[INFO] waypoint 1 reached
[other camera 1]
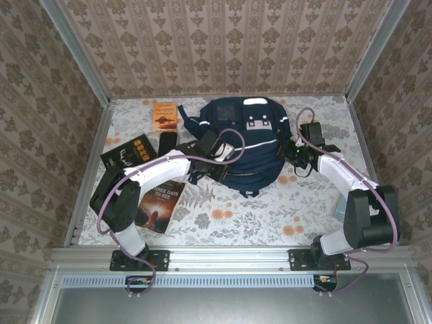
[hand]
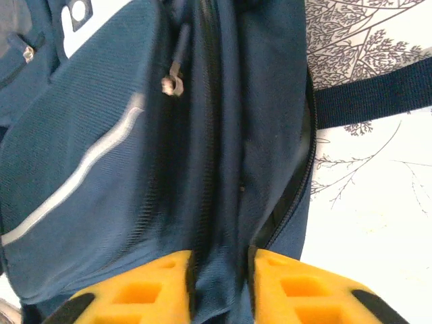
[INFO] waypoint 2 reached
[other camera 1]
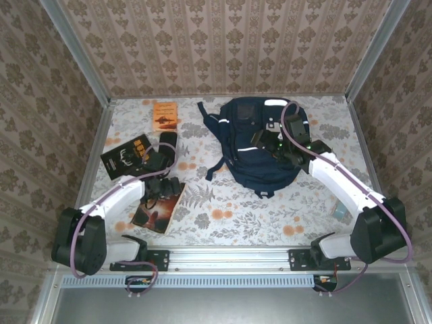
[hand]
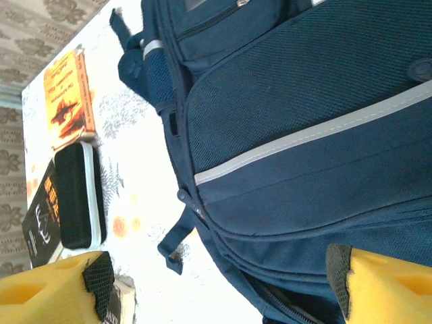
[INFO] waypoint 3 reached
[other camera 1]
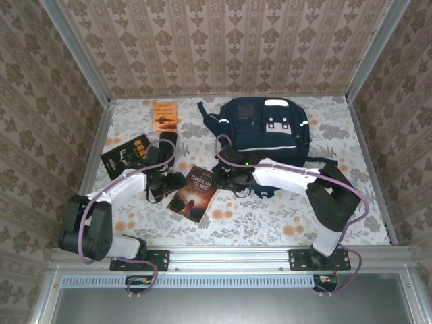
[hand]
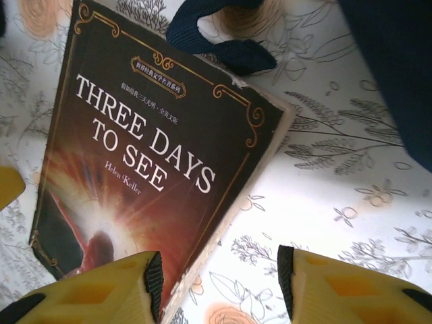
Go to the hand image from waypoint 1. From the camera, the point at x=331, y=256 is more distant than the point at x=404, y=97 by 2.2cm.
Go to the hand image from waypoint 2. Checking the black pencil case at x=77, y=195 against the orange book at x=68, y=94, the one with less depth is the black pencil case.
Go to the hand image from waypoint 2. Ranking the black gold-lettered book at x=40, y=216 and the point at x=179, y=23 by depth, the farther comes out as the black gold-lettered book at x=40, y=216.
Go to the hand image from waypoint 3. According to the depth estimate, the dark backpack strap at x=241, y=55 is 11.3cm from the camera.
